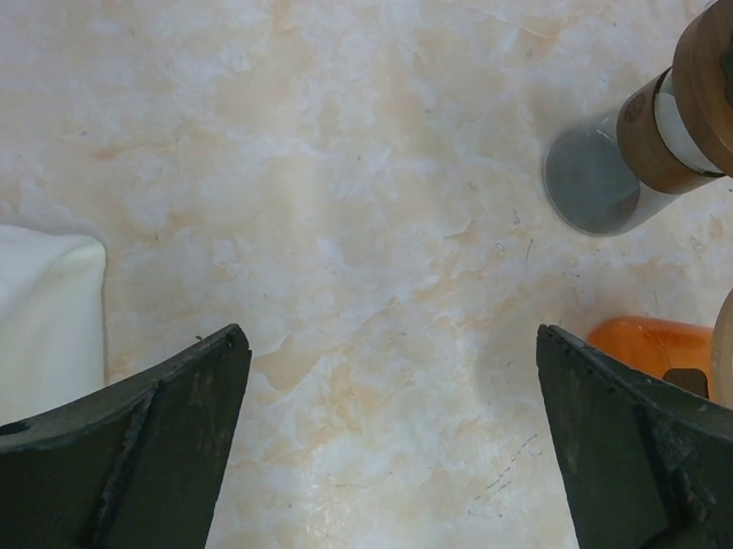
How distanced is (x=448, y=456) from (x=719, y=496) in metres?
0.266

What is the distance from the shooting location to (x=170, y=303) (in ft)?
0.990

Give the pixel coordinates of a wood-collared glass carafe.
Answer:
(631, 160)

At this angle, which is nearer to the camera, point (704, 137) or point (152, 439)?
point (152, 439)

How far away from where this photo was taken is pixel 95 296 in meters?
0.285

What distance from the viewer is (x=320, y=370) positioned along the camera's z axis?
310 millimetres

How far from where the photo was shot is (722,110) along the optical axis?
0.722 feet

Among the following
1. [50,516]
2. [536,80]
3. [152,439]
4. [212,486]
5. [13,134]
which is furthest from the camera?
[536,80]

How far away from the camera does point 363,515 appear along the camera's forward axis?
0.301 metres

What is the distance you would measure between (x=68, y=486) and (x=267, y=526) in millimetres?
253

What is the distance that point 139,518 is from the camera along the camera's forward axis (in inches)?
3.41

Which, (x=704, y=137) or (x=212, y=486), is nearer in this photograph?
(x=212, y=486)

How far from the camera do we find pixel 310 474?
300mm

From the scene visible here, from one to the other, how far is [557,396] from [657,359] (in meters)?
0.193

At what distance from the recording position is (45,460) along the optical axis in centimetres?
6.4

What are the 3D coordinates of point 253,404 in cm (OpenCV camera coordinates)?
(-6.7, 7.8, 30.0)

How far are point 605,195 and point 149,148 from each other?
0.999 feet

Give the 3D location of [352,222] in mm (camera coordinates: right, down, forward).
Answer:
(-9, -34, 329)
